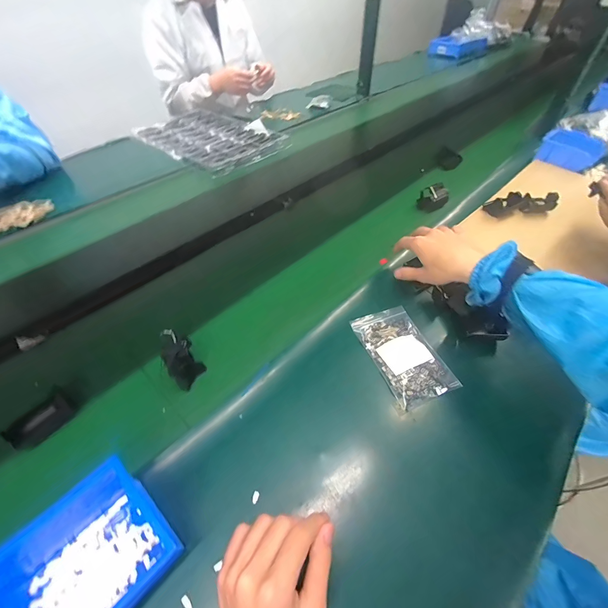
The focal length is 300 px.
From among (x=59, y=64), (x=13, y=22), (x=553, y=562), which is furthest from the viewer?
(x=59, y=64)

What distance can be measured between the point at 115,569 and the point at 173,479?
8.4 cm

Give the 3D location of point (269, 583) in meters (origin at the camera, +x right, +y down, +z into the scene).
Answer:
(-0.025, 0.204, 0.222)

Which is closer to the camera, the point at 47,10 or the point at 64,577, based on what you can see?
the point at 64,577

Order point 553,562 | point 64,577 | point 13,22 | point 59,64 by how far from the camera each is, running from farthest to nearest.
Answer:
point 59,64 > point 13,22 > point 553,562 > point 64,577

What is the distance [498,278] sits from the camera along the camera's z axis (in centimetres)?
36.1

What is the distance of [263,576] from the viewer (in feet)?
0.75

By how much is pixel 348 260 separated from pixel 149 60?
3.542 ft

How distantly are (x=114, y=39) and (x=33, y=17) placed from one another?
0.21m

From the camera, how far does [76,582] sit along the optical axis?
0.28 metres

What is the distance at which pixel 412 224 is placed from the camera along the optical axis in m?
0.73

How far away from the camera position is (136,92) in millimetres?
1145

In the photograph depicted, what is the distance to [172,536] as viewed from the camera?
0.31 m

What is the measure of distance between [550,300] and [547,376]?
15.2 cm

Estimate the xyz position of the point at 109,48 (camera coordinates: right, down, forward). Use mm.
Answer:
(-662, -869, 1036)

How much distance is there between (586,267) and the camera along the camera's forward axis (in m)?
0.60

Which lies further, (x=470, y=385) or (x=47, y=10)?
(x=47, y=10)

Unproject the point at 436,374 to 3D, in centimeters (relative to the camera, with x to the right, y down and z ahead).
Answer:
(18.8, 10.0, 43.1)

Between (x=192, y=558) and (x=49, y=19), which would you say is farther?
(x=49, y=19)

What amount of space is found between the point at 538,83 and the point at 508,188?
36.88 inches

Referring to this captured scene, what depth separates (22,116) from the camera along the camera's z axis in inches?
32.00

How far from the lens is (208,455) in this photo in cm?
36.4

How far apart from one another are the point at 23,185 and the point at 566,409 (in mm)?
1238
